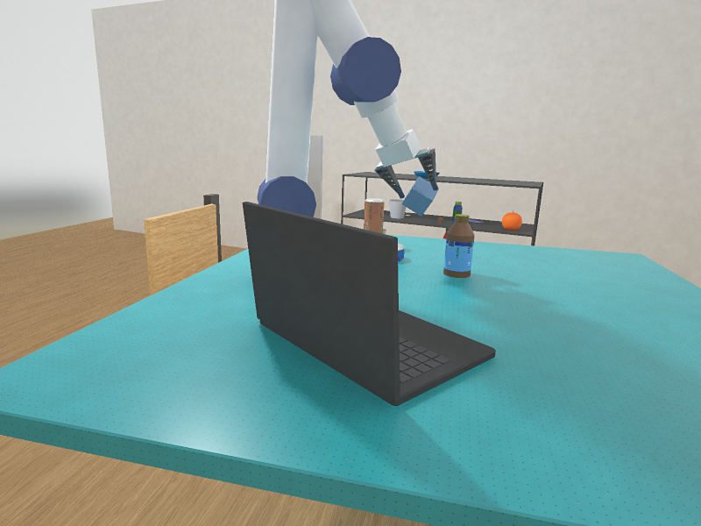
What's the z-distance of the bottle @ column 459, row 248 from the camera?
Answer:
Approximately 97.6 cm.
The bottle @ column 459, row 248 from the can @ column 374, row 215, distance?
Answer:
Around 31.3 cm, point to point.
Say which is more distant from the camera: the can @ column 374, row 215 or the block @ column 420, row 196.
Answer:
The can is further.
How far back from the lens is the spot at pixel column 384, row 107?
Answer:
Maybe 86.8 cm.
